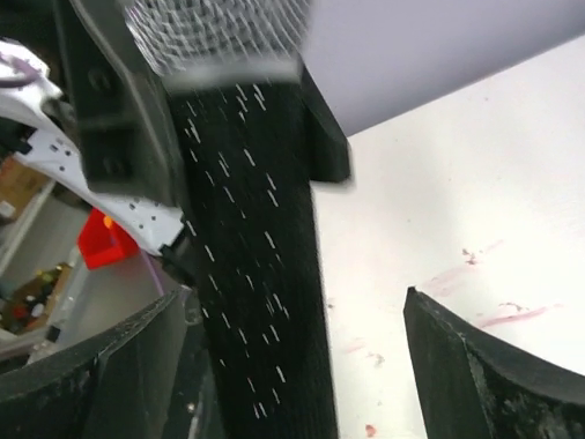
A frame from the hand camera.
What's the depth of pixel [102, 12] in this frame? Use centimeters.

12.9

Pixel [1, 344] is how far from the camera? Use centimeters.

98.5

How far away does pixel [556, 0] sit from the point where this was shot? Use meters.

0.619

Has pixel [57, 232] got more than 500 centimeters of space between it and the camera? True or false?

false

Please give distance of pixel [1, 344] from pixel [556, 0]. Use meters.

1.202

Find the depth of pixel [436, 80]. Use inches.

28.5

